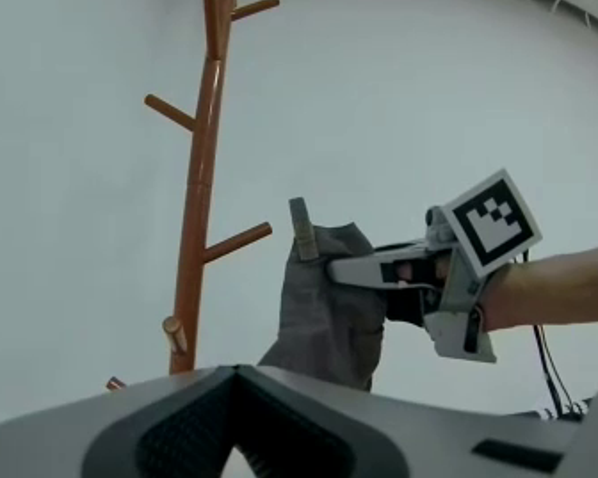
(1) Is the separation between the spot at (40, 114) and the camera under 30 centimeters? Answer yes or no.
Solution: no
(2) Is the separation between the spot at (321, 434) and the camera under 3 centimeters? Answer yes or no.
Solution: no
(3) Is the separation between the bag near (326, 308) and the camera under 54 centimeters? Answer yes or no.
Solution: yes
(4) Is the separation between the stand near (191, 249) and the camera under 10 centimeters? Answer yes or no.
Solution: no
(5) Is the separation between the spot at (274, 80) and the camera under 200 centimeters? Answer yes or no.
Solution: yes
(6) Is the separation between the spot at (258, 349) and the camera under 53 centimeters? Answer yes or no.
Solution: no
